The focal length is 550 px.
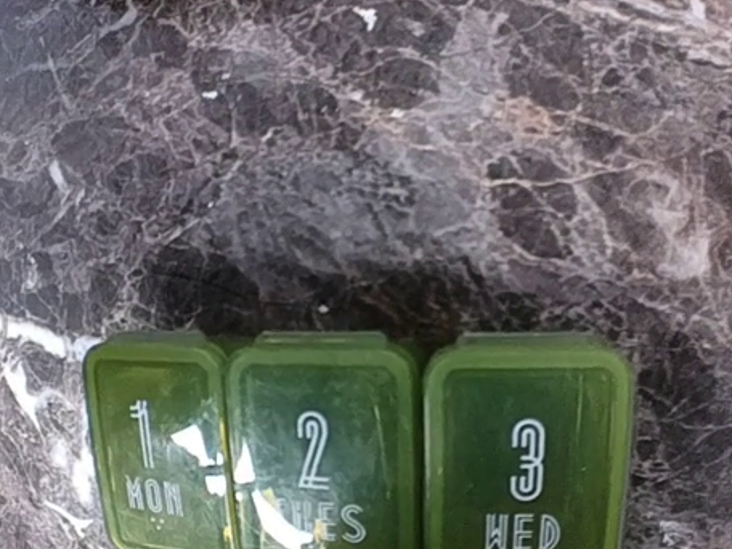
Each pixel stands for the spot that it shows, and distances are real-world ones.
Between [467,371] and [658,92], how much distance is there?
6.1cm

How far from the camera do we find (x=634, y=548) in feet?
0.279

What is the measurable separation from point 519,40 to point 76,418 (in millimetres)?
127

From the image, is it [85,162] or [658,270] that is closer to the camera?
[658,270]

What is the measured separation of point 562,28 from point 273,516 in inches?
3.78

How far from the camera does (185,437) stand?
0.081 metres

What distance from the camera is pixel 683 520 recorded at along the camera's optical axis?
0.083 m

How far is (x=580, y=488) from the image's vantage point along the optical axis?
0.066 metres

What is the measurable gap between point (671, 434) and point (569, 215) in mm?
43

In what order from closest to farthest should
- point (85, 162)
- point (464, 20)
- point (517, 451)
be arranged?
point (517, 451), point (464, 20), point (85, 162)

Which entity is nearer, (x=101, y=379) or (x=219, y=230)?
(x=101, y=379)

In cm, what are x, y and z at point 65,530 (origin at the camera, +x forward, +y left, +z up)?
(12.1, 8.2, -6.6)

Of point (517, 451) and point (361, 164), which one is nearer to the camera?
point (517, 451)

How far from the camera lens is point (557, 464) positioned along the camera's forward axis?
66 mm

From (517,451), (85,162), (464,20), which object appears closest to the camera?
(517,451)

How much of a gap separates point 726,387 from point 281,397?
0.249 feet

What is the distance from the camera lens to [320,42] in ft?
0.332

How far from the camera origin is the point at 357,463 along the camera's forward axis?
7.3cm

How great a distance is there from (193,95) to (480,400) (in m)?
0.084

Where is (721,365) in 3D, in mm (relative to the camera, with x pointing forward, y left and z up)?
(82, -62, -15)

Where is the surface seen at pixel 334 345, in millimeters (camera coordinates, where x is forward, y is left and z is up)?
(76, 4, -10)

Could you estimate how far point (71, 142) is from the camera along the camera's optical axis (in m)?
0.118

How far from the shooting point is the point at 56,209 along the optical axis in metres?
0.119
